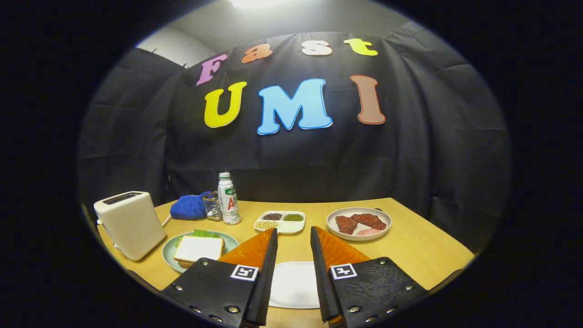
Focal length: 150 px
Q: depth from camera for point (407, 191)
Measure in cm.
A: The camera is 55.4 cm from point (407, 191).
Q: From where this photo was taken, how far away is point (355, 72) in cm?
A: Close to 55.7 cm.
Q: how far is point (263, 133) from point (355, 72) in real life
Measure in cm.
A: Estimated: 60.6 cm.
